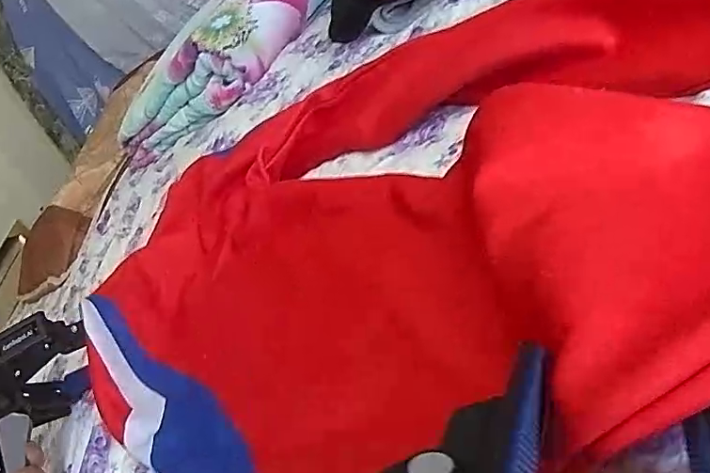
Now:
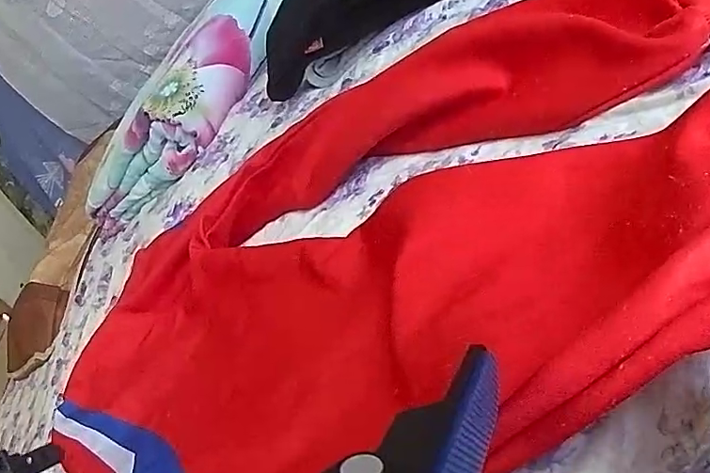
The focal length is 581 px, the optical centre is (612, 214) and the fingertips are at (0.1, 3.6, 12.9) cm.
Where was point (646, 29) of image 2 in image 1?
out of view
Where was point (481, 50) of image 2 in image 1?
[585, 6]
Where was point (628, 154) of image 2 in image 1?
out of view
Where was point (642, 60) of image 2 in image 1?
out of view
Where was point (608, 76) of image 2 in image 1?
out of view
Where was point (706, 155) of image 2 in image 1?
out of view
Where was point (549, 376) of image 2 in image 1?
[696, 337]
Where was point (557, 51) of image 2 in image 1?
[673, 16]
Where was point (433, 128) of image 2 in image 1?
[521, 82]
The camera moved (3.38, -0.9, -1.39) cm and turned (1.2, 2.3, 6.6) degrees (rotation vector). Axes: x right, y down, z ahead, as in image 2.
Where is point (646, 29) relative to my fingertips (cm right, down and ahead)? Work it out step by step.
Match in image 1: out of view, so can't triangulate
Estimated depth ≈ 23.3 cm
Right of the camera ≈ 1.4 cm
Down from the camera ≈ -7.7 cm
Offset = (right, down, depth) - fingertips = (1.4, -7.7, 23.3) - (0.1, 3.6, 12.9) = (1.3, -11.3, 10.4) cm
If I closed now, would that point be between the fingertips? no
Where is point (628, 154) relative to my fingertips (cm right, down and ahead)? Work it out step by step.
Match in image 1: out of view, so can't triangulate
Estimated depth ≈ 18.8 cm
Right of the camera = (x - centre x) × depth / focal length = (628 - 612) × 18.8 / 581 = 0.5 cm
Down from the camera = (y - centre y) × depth / focal length = (154 - 214) × 18.8 / 581 = -1.9 cm
Offset = (right, down, depth) - fingertips = (0.5, -1.9, 18.8) - (0.1, 3.6, 12.9) = (0.4, -5.5, 5.9) cm
If I closed now, would that point be between the fingertips? no
